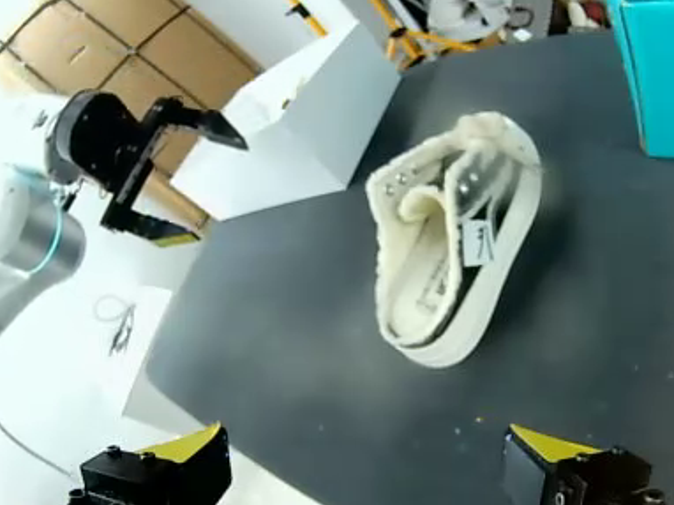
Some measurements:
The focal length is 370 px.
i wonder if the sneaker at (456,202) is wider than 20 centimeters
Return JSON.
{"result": false}

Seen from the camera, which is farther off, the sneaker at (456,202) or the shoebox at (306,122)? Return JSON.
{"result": "shoebox"}

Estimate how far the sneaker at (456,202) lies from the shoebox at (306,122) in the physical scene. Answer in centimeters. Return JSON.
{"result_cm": 28.5}

